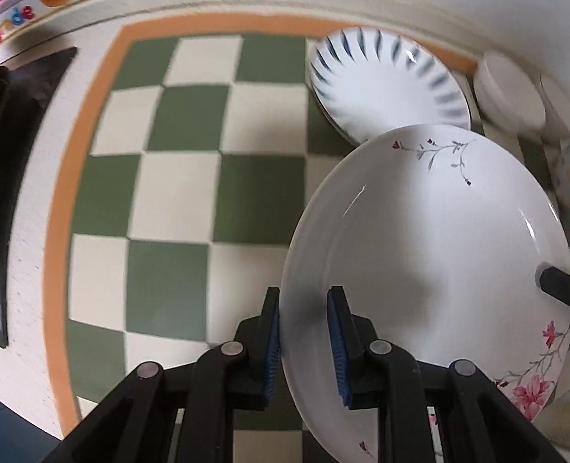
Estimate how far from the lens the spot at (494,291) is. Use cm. 14.2 cm
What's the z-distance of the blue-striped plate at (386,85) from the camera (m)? 0.260 m
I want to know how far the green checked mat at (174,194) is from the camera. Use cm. 22.6 cm
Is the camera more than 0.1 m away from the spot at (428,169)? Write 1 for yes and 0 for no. 1
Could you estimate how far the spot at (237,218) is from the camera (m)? 0.226 m
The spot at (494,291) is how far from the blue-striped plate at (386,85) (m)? 0.235 m
